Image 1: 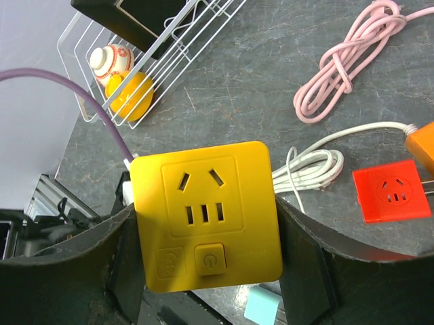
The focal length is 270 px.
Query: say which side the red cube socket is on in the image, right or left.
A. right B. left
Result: A.
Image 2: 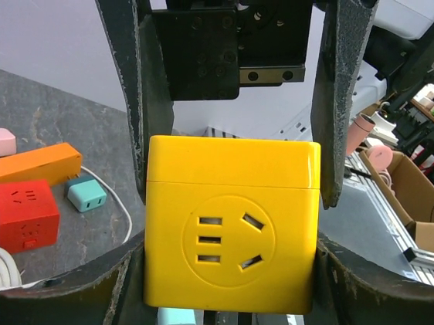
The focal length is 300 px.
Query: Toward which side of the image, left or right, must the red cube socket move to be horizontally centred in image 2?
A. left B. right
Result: B.
